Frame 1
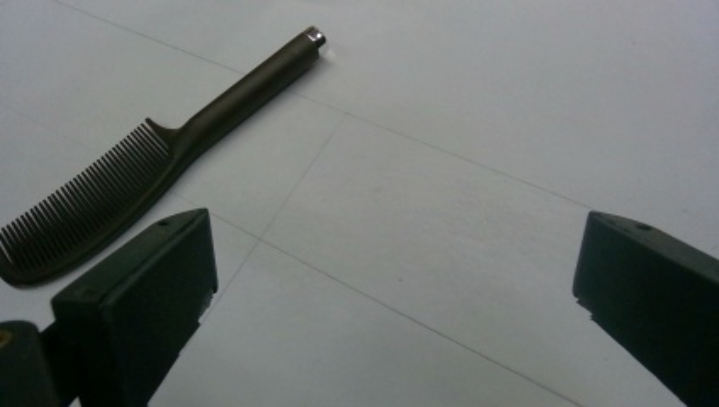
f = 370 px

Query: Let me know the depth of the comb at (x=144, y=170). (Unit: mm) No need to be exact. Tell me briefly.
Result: Around 208 mm.
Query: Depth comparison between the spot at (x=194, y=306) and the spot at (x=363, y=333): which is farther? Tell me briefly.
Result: The spot at (x=363, y=333) lies farther out.
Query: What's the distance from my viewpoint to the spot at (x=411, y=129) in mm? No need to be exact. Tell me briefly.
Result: It's roughly 219 mm from the lens.
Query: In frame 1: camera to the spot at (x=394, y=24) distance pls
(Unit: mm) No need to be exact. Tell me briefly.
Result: 260 mm, roughly.
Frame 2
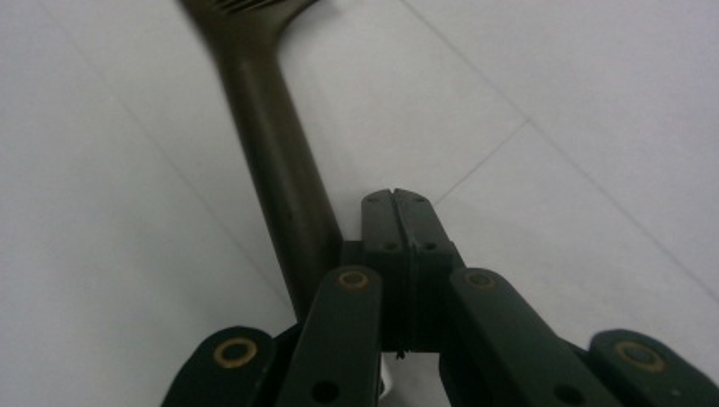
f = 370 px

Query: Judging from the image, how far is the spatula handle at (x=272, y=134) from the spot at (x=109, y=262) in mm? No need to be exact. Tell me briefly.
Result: Approximately 75 mm.
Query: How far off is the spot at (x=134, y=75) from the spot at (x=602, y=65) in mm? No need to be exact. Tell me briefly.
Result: 153 mm
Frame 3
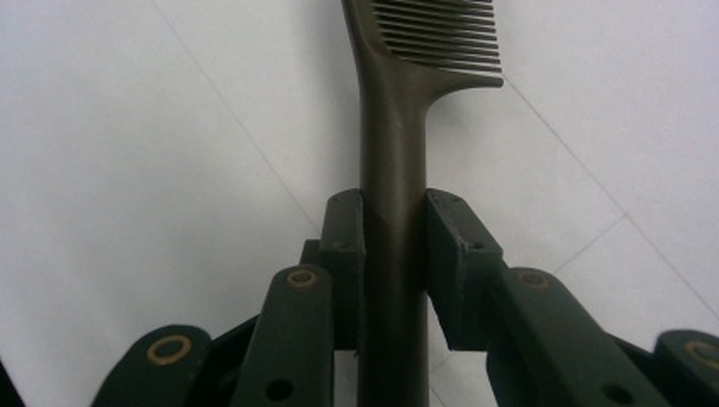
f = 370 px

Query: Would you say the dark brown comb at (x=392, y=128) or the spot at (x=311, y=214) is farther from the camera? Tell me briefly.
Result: The spot at (x=311, y=214) is further away.
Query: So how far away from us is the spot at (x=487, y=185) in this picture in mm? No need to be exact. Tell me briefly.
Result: Around 134 mm.
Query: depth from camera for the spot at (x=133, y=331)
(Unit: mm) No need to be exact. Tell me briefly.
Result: I'd say 124 mm.
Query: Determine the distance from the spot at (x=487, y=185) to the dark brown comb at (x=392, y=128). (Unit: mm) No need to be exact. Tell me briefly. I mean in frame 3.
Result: 61 mm
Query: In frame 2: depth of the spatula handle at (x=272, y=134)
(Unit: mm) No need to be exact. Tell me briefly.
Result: Close to 95 mm.
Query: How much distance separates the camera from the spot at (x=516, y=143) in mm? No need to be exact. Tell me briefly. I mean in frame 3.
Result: About 137 mm.
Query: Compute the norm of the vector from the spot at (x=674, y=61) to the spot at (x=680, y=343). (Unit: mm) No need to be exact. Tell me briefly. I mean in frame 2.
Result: It comes to 82 mm.
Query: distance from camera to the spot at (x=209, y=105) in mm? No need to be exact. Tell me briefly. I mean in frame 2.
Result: The spot at (x=209, y=105) sits about 123 mm away.
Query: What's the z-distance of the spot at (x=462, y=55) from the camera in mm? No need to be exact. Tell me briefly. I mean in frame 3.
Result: 96 mm.
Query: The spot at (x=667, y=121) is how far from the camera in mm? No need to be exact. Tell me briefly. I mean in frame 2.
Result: 109 mm.
